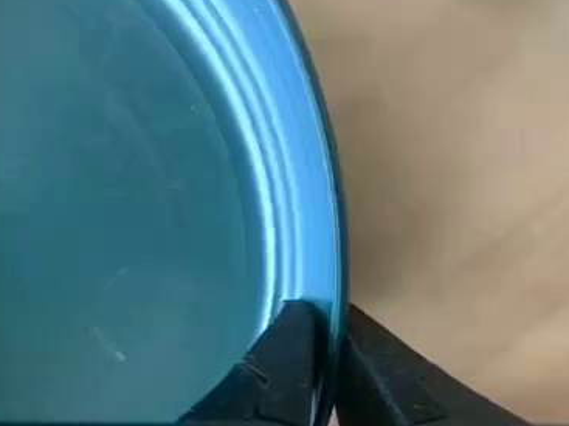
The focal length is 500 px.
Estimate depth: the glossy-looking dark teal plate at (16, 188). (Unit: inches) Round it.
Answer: Approximately 5 inches.
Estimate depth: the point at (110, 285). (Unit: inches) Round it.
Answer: Approximately 5 inches.
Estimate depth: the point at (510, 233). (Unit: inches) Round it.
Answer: Approximately 4 inches.
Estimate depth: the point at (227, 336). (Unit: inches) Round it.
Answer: Approximately 5 inches.
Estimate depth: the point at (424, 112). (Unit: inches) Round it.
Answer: Approximately 4 inches.
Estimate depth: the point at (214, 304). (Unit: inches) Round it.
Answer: Approximately 5 inches.
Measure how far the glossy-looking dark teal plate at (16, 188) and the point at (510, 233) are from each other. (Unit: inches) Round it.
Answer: Approximately 5 inches.
